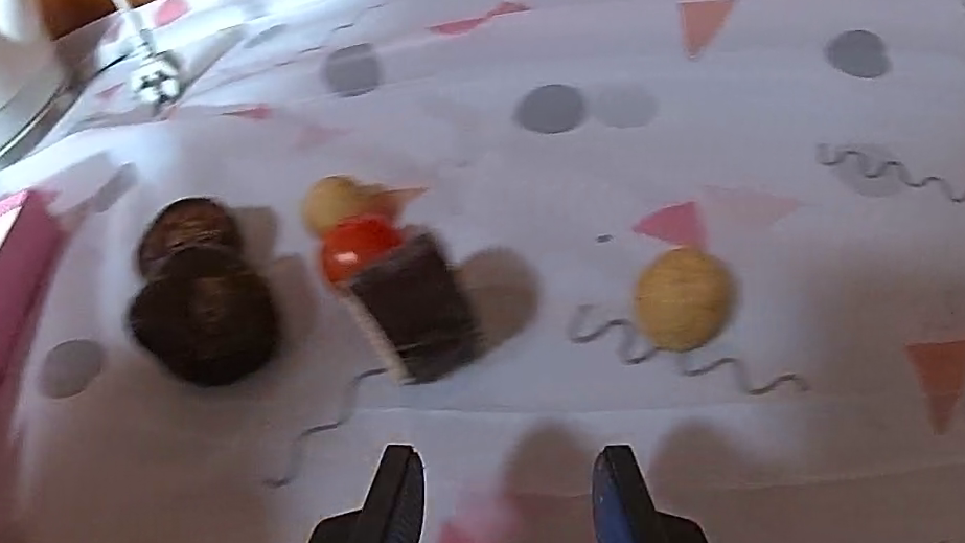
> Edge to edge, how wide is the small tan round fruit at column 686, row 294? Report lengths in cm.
2.8 cm
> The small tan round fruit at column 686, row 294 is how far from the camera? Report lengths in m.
0.164 m
